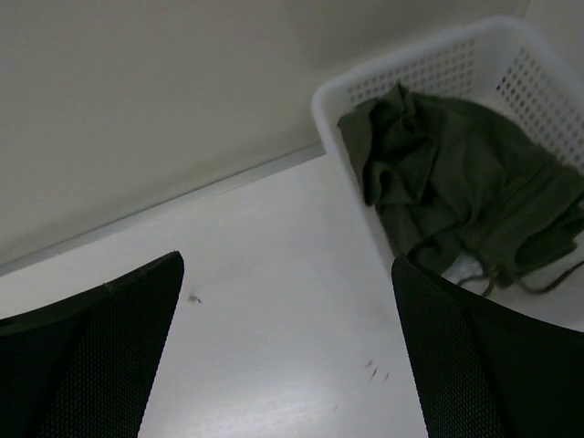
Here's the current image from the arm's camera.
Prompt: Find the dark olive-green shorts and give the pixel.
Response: <456, 196>

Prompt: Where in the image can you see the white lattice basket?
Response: <415, 68>

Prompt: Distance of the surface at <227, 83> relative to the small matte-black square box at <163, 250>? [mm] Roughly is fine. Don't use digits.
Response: no small matte-black square box in view

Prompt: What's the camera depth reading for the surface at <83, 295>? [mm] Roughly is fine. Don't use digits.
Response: ninety-nine millimetres

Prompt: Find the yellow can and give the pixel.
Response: not in view

